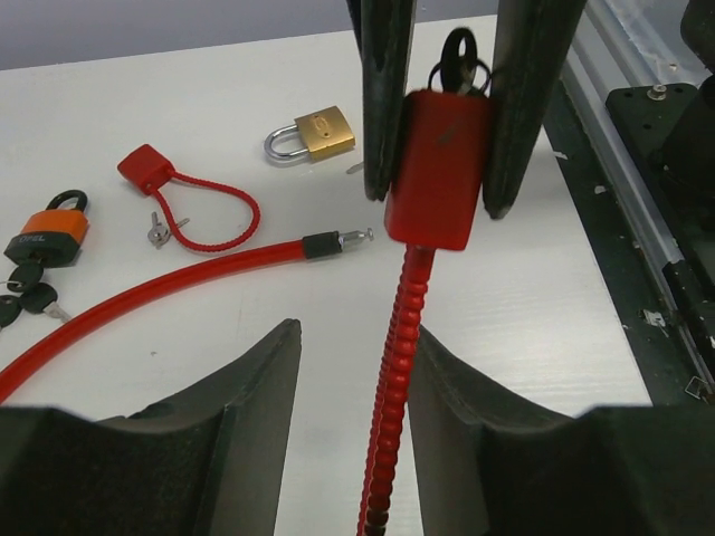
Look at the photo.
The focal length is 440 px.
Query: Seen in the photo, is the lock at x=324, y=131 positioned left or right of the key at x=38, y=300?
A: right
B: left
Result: A
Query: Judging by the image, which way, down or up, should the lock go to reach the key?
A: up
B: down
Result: B
